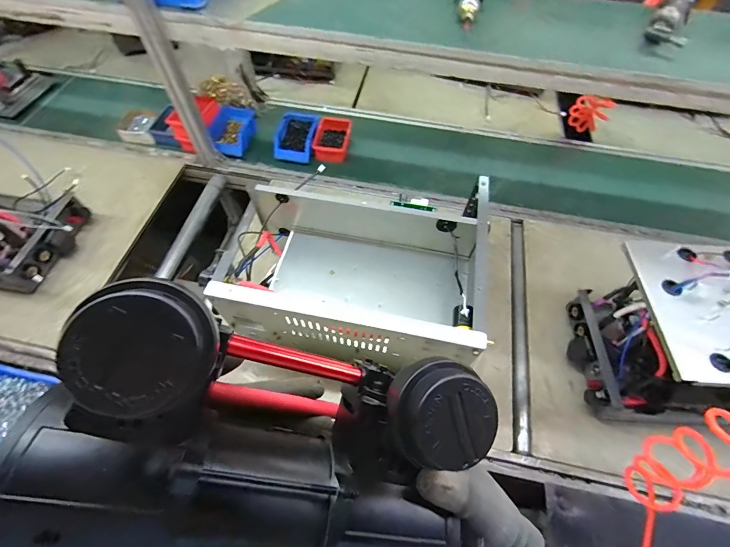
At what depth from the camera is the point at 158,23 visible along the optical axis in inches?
29.45

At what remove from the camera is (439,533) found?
0.239 m

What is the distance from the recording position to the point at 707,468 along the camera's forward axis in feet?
1.614

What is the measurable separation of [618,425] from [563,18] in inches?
33.76

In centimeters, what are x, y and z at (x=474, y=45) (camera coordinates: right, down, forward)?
(22.6, -47.3, 72.8)

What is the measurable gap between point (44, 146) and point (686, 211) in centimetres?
201.1

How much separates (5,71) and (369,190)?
128.1 centimetres

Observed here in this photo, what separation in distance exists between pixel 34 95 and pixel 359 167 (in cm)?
116.7

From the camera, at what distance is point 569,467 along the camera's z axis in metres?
0.675

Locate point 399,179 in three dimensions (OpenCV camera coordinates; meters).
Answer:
(0.104, -0.282, 1.056)

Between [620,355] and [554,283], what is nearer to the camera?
[620,355]

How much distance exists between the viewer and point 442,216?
0.676 m

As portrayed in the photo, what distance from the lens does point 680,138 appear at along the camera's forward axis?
1151mm

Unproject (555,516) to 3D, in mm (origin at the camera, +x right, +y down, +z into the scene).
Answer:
(335, 429, 617)

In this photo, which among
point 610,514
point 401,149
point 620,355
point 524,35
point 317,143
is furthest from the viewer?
point 401,149

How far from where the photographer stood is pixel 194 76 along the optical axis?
1126mm

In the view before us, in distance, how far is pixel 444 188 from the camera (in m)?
1.012

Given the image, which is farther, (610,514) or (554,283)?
(554,283)

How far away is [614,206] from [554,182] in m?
0.220

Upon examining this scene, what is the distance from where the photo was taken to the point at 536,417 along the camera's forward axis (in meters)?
0.714

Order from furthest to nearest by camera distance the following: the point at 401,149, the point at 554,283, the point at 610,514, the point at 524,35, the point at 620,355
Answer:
the point at 401,149
the point at 554,283
the point at 524,35
the point at 620,355
the point at 610,514

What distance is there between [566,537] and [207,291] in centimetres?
73.4

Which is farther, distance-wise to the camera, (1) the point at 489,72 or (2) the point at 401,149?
(2) the point at 401,149
